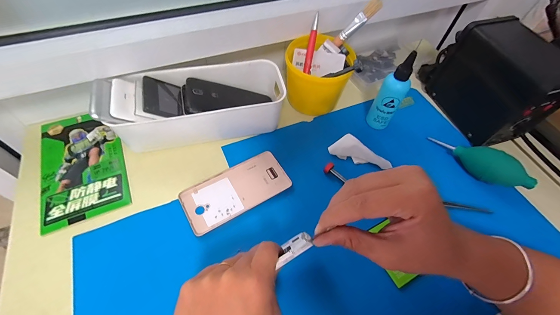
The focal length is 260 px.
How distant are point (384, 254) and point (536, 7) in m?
0.616

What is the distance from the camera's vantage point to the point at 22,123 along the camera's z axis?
1.351 ft

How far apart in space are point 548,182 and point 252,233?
0.482 meters

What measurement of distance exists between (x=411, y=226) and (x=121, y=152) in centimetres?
39.9

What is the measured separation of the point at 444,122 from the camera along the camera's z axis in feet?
1.554

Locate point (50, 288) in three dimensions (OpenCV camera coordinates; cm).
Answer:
(-25.8, 14.7, 29.4)

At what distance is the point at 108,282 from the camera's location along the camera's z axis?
0.307m

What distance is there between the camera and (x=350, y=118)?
47.1 cm

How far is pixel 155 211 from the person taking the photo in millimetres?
356

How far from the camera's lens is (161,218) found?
0.352m

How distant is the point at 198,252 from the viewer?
33.2 centimetres

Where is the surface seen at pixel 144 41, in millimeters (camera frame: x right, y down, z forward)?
(-209, -179, 404)

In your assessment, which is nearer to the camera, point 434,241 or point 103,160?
point 434,241

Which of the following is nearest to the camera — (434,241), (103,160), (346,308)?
(434,241)

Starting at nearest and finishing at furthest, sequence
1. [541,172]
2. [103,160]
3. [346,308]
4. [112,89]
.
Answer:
[346,308], [112,89], [103,160], [541,172]

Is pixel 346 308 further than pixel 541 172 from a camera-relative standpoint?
No

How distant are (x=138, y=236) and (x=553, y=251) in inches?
21.47

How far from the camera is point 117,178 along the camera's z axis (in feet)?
1.227

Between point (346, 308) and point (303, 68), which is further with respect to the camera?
point (303, 68)

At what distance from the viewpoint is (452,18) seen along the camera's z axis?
59.7 cm

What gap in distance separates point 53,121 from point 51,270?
0.807 feet

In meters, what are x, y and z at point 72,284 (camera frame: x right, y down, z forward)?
(-0.238, 0.145, 0.300)

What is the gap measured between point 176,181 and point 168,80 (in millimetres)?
152
